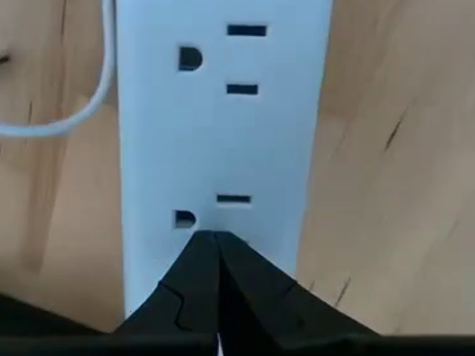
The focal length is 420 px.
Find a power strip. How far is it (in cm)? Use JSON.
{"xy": [225, 1], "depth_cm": 8.5}
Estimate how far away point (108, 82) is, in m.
0.144
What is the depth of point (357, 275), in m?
0.153
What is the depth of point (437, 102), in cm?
13.2
